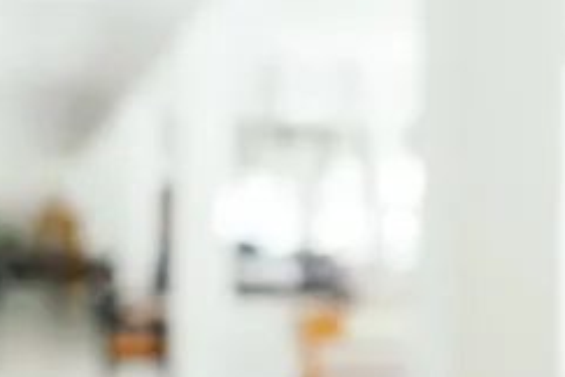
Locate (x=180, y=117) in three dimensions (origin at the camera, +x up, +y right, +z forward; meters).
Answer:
(0.46, -0.67, 6.74)

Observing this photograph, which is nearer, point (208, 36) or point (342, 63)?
point (208, 36)

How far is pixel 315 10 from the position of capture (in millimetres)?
7845

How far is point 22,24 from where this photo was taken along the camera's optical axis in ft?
24.6

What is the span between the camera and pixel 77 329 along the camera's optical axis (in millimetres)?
12503

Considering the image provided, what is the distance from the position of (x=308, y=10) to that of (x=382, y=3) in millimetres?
585

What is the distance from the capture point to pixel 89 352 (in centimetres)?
1017

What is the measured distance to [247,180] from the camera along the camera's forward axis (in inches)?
406

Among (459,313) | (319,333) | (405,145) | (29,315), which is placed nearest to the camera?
(459,313)

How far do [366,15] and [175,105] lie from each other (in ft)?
6.38

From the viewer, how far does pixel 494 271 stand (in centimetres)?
225

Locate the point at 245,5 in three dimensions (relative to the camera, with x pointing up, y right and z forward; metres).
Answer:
(1.10, -0.22, 6.17)

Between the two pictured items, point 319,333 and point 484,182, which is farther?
point 319,333

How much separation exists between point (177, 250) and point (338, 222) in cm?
393

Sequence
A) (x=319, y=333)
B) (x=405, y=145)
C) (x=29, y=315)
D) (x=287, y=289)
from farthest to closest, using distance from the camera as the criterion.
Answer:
(x=29, y=315) > (x=405, y=145) > (x=287, y=289) > (x=319, y=333)

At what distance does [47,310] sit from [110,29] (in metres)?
8.37

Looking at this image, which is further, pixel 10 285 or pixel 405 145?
pixel 10 285

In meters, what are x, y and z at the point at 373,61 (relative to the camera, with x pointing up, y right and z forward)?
(1.23, 0.89, 9.78)

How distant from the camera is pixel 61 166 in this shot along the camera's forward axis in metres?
18.2

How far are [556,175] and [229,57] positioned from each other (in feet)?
15.2

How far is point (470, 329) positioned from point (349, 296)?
5.40 meters

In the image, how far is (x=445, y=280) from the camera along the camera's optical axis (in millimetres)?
2286

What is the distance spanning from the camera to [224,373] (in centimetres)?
672
